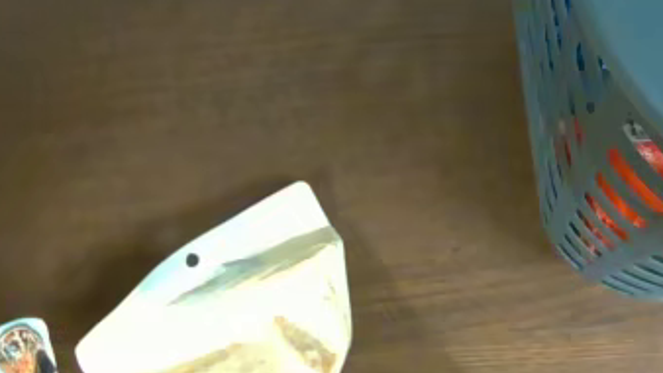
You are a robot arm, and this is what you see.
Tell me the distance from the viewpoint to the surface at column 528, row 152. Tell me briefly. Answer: 37.5 centimetres or so.
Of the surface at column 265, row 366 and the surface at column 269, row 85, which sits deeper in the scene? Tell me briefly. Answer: The surface at column 269, row 85, I'd say.
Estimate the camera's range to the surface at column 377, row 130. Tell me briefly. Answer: Estimated at 39.3 centimetres.
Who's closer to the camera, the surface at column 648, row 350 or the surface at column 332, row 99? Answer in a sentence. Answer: The surface at column 648, row 350 is closer.
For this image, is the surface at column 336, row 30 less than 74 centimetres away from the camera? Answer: Yep
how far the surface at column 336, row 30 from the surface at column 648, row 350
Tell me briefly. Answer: About 26.4 centimetres apart.
